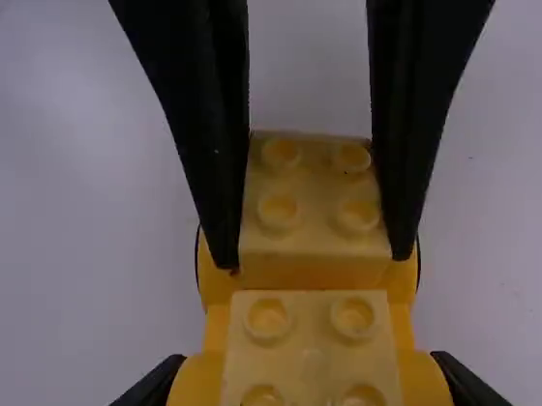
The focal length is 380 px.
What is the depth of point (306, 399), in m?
0.064
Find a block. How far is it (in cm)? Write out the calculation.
Pixel: (313, 395)
Opposite edges: (224, 377), (398, 377)
Span in the image = 398 - 224 = 174 px
Real span ~ 3.0 cm
Distance = focal length * real span / span in the image = 380 * 3.0 / 174 = 6.6 cm
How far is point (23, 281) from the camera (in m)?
0.124
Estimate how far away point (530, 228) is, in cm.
13.6
